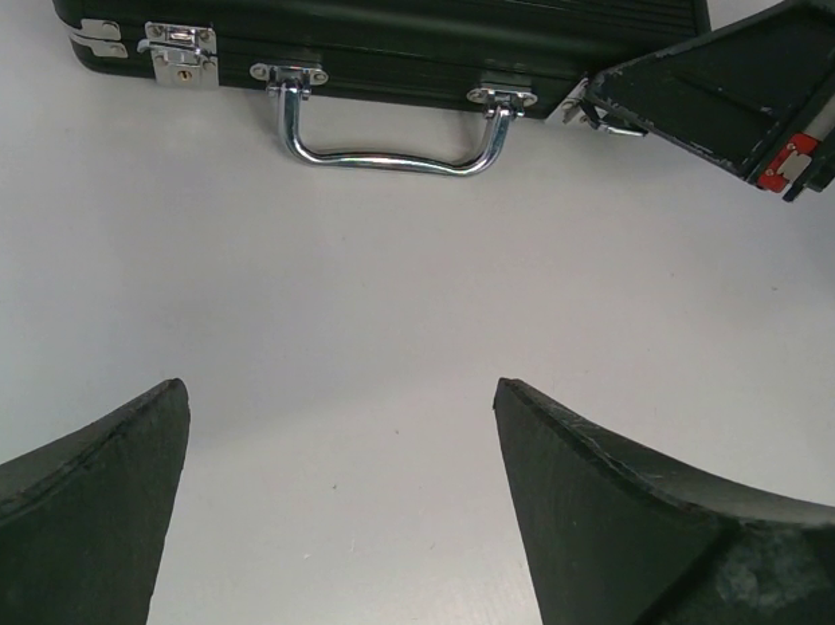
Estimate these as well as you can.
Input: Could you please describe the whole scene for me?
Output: A dark case with shiny metal fittings lies along the top of the view on a plain, pale surface. Two dark gripper fingers reach in from the bottom corners, and a dark angular object with a red part is at the upper right. The surface between them is mostly empty, with a few small specks on it.
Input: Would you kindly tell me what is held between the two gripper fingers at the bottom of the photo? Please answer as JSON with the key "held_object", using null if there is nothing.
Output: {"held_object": null}
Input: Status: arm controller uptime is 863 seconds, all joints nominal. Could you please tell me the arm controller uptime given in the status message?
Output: The arm controller uptime is 863 seconds.
Input: How much more must the gripper move forward for its fingers to be level with the silver latch at 179,57, in centimeters?
Output: ~16.7cm
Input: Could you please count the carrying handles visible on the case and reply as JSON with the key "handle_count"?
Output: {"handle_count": 1}
